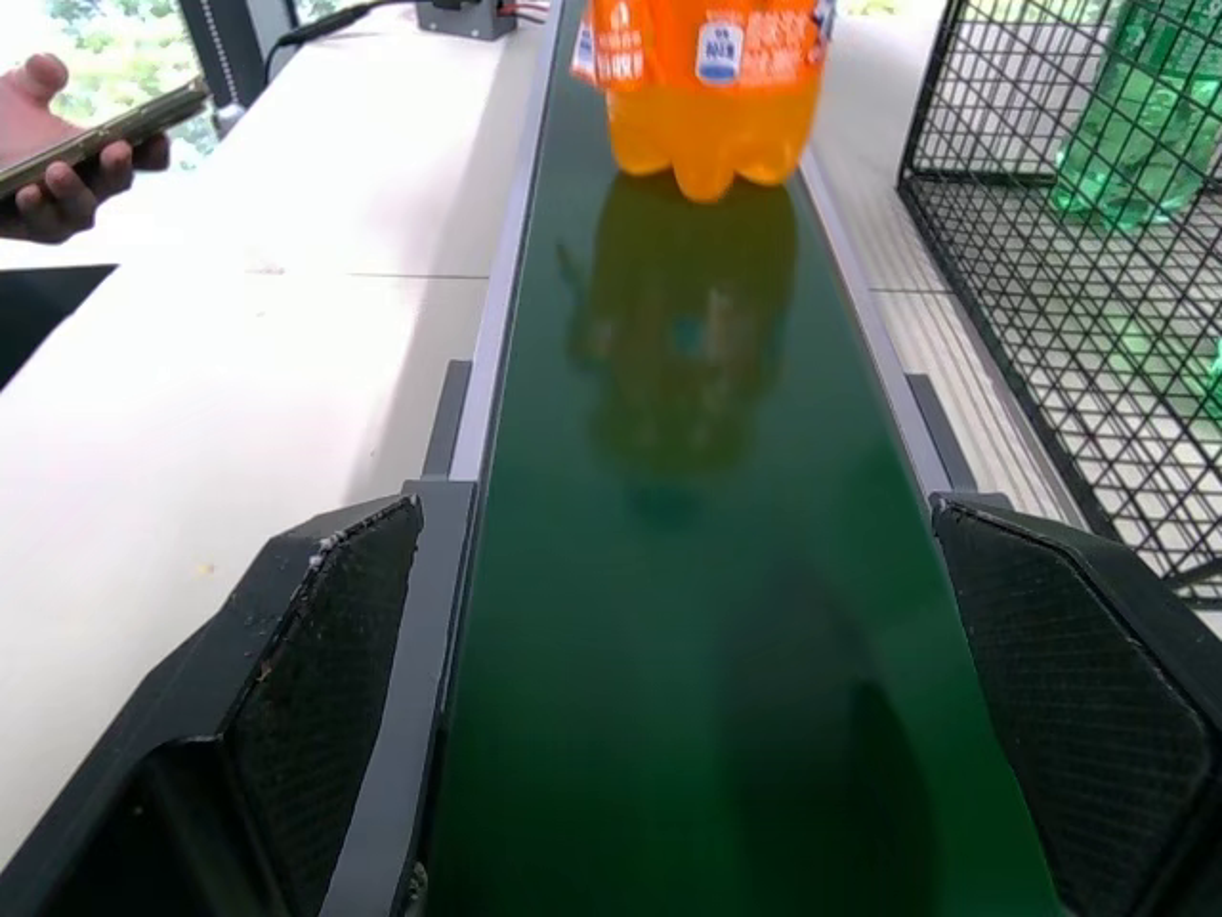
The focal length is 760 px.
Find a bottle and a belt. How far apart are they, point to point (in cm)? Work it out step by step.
Bottle: pixel (707, 88), depth ≈ 20.7 cm
Belt: pixel (707, 575), depth ≈ 12.8 cm
Gap in the image plane ≈ 12.3 cm
Depth gap = 20.7 - 12.8 = 7.9 cm
Straight-line distance = √(gap in the image plane² + depth gap²) = √(12.3² + 7.9²) = 14.6 cm
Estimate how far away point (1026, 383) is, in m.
0.265
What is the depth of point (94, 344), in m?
0.281
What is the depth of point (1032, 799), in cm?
7.8
